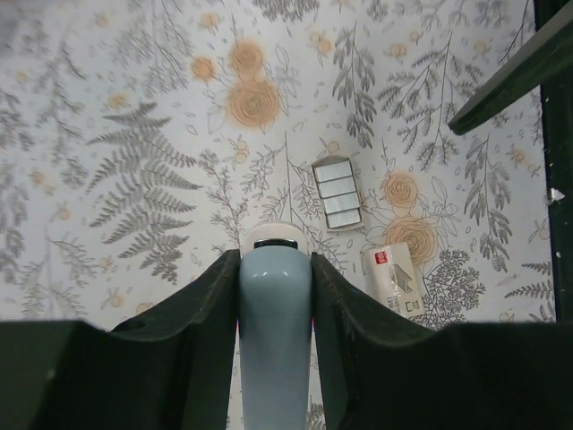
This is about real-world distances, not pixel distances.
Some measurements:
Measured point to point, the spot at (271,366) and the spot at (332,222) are 160 mm apart.
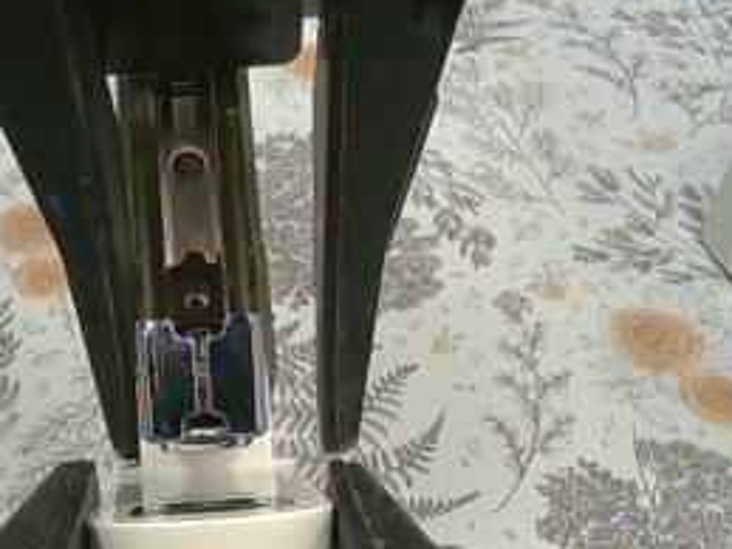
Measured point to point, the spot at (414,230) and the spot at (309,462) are 160 mm apart.
